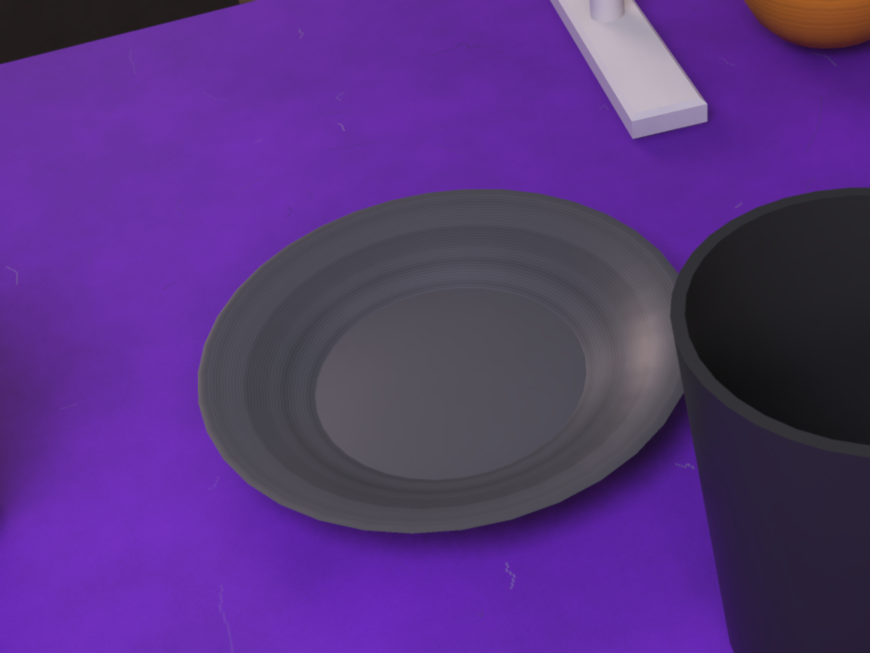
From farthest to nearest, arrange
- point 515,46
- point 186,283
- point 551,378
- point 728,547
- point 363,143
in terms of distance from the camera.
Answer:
point 515,46
point 363,143
point 186,283
point 551,378
point 728,547

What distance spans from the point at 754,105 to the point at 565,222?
11.8 cm

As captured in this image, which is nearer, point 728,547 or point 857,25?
point 728,547

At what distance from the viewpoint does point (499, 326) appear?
43.5 cm

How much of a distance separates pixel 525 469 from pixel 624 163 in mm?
164

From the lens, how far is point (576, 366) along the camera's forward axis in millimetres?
415

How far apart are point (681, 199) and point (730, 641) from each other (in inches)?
7.54

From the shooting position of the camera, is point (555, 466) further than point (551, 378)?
No

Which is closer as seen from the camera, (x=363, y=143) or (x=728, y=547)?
(x=728, y=547)

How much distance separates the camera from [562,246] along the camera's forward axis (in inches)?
17.53

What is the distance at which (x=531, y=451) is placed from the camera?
1.284 feet

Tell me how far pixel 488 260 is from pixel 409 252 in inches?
1.10

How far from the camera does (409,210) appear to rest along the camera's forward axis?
464mm

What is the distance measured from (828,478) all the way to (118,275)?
31.6 centimetres

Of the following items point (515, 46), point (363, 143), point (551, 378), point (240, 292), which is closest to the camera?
point (551, 378)

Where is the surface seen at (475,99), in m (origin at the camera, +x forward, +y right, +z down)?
(0.548, 0.017, -0.094)

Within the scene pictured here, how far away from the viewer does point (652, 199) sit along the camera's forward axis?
0.481 meters

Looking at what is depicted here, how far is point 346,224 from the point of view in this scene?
1.513ft

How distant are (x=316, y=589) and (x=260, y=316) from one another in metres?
0.105

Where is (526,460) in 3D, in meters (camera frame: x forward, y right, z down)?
(0.387, 0.027, 0.039)

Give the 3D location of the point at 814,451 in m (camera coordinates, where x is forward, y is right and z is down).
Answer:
(0.242, 0.070, 0.023)

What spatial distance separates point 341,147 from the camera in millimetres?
536

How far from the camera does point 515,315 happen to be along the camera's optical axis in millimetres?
438
